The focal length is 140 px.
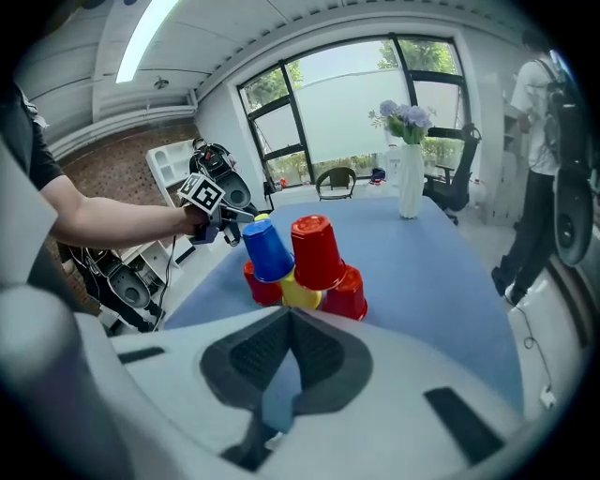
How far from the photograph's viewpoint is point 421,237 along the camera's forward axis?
285 mm

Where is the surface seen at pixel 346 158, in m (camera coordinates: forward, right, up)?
(2.021, 0.883, 1.298)

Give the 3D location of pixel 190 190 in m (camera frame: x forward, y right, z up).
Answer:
(0.261, -0.219, 0.105)

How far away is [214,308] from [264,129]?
9.553 feet

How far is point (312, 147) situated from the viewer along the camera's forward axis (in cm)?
207.9

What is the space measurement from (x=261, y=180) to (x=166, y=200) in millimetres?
1729

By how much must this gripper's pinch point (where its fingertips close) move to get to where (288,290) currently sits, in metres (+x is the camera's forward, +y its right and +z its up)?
(0.102, 0.002, -0.025)

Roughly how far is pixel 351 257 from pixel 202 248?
265.2 centimetres

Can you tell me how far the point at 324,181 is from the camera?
2.127 m

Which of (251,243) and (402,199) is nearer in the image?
(251,243)

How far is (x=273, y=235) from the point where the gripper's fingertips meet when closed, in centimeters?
10.5

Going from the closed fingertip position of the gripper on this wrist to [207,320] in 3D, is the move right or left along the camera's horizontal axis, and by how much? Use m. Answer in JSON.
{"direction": "left", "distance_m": 0.177}

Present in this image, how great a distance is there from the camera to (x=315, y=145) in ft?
6.711

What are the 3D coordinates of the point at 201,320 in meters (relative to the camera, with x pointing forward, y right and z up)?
(0.261, -0.203, -0.182)

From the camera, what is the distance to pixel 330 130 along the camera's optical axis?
1831mm

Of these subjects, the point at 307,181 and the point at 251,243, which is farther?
the point at 307,181

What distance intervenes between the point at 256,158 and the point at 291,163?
2.158ft

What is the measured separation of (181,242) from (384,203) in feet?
9.688

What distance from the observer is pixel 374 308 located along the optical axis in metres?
0.199

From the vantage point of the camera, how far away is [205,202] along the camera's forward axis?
0.286 m

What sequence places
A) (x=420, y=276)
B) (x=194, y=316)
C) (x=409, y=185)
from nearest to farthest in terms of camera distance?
(x=420, y=276) → (x=194, y=316) → (x=409, y=185)

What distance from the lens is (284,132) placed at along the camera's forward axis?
211.8cm

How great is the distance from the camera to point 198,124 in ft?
7.001

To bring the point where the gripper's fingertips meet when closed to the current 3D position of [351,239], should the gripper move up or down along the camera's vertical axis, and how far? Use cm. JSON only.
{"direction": "up", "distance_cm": 5.2}

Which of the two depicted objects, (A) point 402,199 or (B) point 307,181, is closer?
(A) point 402,199

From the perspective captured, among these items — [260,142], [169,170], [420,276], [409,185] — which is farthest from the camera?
[260,142]

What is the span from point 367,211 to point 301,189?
2030 mm
